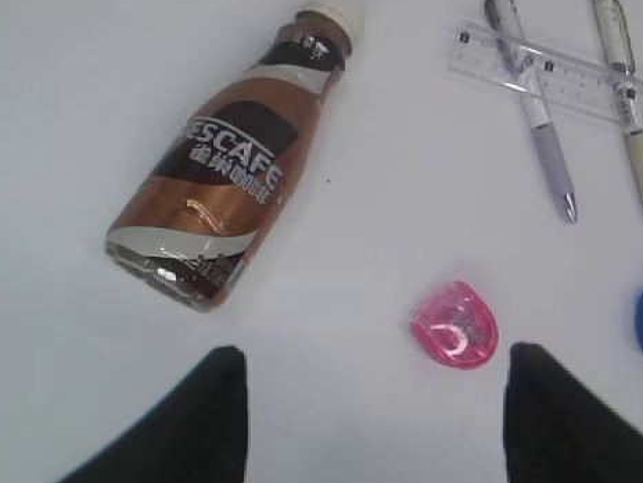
the depth at the spot at pixel [101, 61]? Reply in plain English.
Its depth is about 34.4 cm.
distance from camera to the pink pencil sharpener? Reply in plain English.
It's about 33.8 cm away.
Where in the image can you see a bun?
I can't answer that: there isn't a bun in the photo.
At what distance from the camera does the ruler appear? Reply in plain English.
It's about 36.9 cm away.
